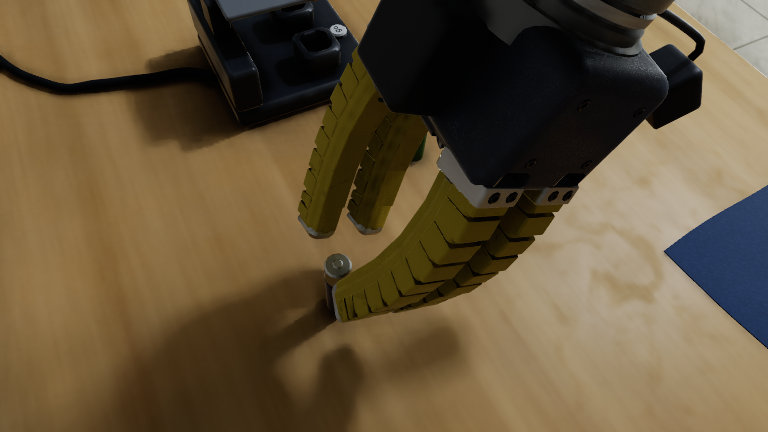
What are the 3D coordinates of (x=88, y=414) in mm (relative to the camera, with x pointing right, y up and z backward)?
(-150, -101, -270)

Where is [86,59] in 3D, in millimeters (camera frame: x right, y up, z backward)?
(-227, 120, -406)

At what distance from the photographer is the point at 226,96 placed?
38.4cm

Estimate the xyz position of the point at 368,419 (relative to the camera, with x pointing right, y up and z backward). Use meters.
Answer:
(-0.008, -0.106, -0.276)

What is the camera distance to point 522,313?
0.313 meters

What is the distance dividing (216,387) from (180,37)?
0.934 feet

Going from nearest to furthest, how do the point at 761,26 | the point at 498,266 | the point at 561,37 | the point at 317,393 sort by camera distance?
the point at 561,37 → the point at 498,266 → the point at 317,393 → the point at 761,26

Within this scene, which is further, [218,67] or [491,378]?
[218,67]

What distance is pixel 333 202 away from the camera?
0.848 feet

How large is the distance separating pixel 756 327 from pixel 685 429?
0.275 ft

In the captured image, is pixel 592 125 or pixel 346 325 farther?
pixel 346 325

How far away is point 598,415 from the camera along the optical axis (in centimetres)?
28.4

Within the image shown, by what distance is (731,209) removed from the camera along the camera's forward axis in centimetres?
36.2

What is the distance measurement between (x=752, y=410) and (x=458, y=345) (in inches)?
6.39

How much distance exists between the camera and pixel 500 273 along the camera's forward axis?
1.071ft

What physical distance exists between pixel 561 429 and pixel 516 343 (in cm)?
4.9

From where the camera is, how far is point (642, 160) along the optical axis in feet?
1.254

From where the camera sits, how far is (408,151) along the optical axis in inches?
10.26

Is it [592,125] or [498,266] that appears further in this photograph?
[498,266]

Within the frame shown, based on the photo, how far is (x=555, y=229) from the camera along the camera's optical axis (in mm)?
346

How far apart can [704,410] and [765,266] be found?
113 mm

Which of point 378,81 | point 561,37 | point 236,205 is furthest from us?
point 236,205

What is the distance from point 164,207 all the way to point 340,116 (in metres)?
0.163
